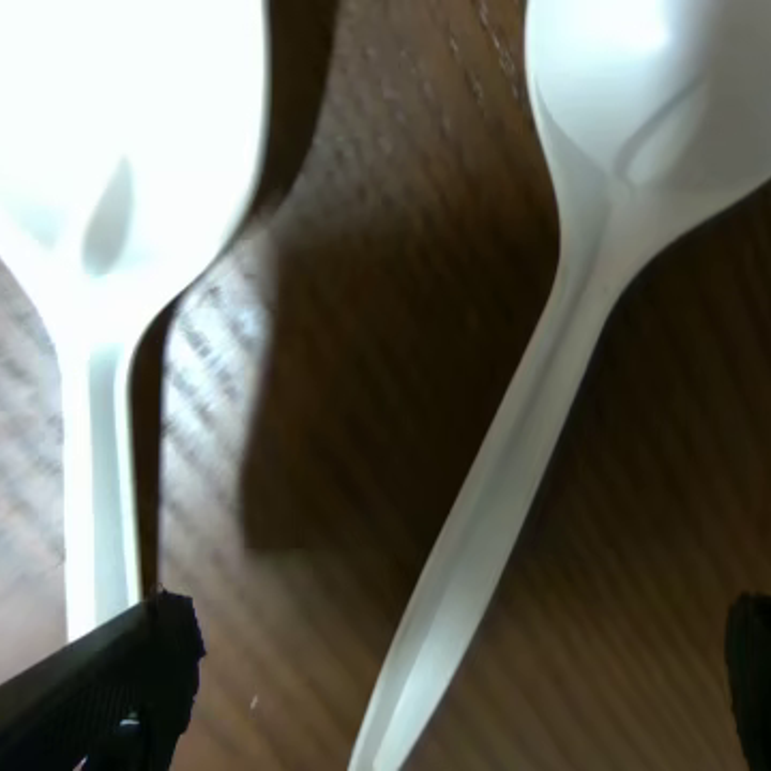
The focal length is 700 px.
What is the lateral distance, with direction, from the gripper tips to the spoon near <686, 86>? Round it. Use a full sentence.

The lateral move that lines the hand up with the spoon near <686, 86> is 3 centimetres to the right.

